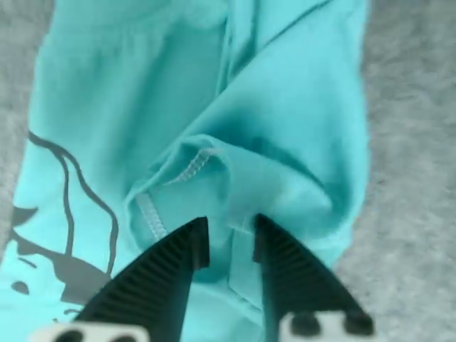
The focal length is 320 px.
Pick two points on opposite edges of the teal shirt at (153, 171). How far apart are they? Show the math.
Physical span ≈ 14.6 cm
Edges: (21, 171), (368, 171)
Span in pixels = 368 − 21 = 347 px
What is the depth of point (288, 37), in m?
0.097
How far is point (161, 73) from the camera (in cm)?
11.8
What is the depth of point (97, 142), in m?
0.124
